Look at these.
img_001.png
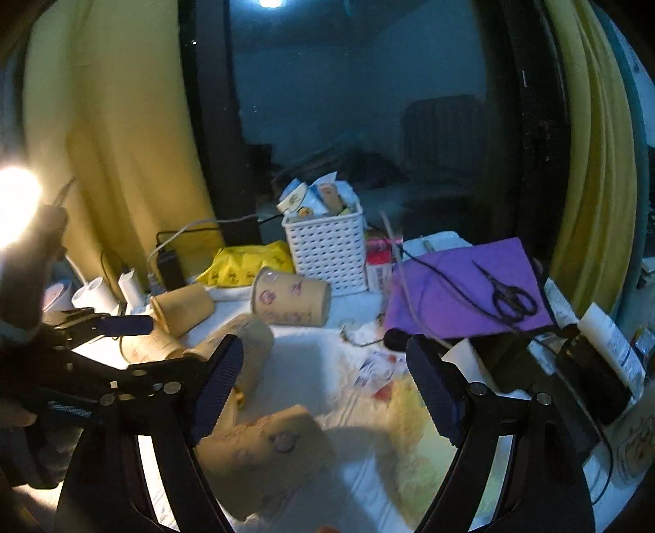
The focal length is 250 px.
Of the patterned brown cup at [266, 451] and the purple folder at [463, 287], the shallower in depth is the patterned brown cup.
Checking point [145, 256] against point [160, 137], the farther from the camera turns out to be point [145, 256].
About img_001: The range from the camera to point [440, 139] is 0.552m.
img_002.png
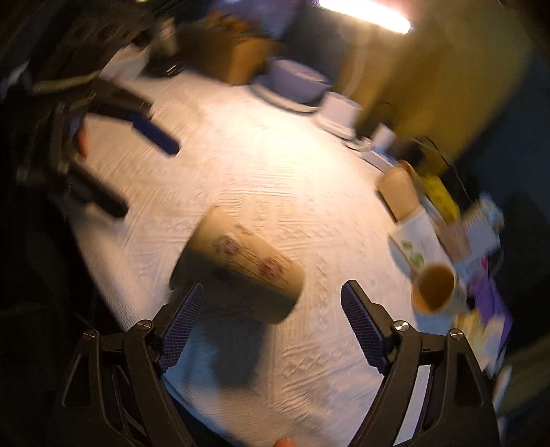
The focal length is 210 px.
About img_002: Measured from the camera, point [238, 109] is 0.361m away.
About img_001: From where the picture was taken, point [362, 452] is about 0.160m away.
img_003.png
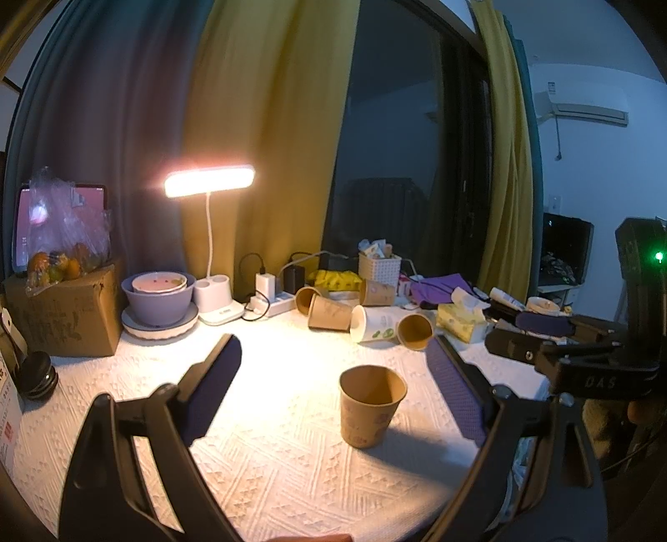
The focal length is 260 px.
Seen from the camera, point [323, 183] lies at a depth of 0.618m.
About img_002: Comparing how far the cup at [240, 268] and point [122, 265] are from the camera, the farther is point [122, 265].
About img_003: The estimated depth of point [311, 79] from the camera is 0.491m.
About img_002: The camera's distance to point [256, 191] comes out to 0.257m.
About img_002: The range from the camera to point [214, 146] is 0.278m.
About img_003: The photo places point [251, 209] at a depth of 0.570m.
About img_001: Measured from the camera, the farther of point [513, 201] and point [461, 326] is point [513, 201].
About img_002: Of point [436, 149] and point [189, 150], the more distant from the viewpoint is point [436, 149].
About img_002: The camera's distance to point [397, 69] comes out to 0.311m.
